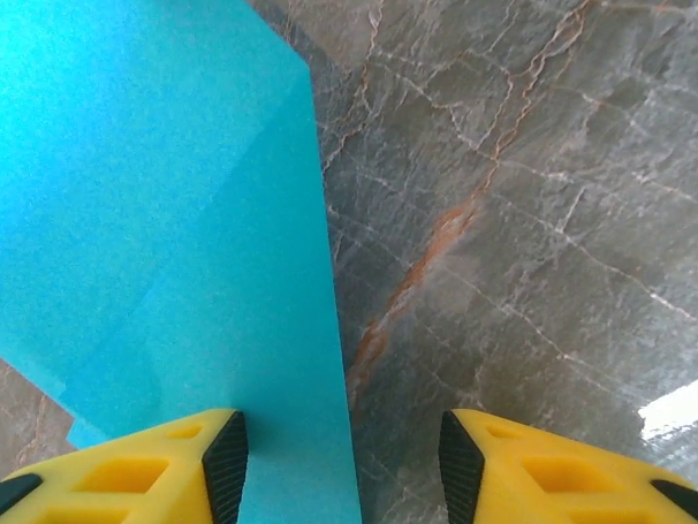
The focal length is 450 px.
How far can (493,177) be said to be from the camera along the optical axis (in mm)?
96

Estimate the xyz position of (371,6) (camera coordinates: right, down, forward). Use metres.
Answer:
(0.005, -0.058, 0.102)

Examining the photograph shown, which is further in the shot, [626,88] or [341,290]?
[341,290]

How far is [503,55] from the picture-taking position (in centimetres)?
9.4

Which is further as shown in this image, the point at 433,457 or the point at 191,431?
the point at 433,457

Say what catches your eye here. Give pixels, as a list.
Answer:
- paper (146, 215)

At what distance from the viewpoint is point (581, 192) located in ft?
0.297

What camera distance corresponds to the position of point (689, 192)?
0.085m

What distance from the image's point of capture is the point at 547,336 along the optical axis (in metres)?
0.094

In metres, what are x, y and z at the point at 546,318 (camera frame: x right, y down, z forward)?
(0.041, 0.012, 0.094)

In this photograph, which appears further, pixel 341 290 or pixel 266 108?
pixel 341 290

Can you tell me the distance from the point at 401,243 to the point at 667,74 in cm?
5.9

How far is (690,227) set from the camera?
0.085 meters

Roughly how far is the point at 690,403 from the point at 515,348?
0.032 m

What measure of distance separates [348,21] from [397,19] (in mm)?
12

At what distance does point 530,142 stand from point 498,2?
30 mm

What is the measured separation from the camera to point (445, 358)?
0.101 metres

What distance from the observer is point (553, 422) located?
9.5 centimetres
